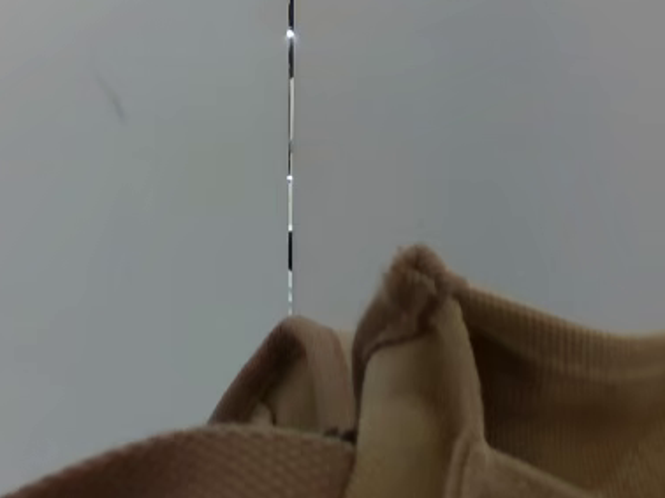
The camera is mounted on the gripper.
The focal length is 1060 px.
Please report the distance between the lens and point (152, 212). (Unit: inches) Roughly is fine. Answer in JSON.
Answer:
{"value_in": 32}
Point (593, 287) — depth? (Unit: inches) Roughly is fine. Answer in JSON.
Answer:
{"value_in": 28}
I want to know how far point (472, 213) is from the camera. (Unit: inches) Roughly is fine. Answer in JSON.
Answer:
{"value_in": 29}
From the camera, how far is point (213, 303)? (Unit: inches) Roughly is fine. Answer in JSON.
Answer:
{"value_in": 31}
